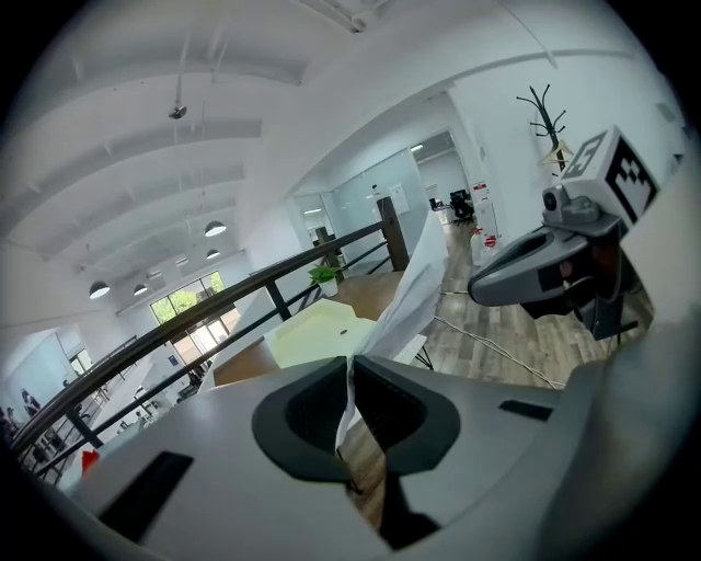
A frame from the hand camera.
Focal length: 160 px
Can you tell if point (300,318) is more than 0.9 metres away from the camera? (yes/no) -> No.
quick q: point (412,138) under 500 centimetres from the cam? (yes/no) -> Yes.
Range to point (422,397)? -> Approximately 5.7 centimetres.
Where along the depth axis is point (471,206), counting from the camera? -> Approximately 444.6 centimetres.
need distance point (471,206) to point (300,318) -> Approximately 614.1 centimetres.
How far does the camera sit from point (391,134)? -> Approximately 271.3 centimetres.
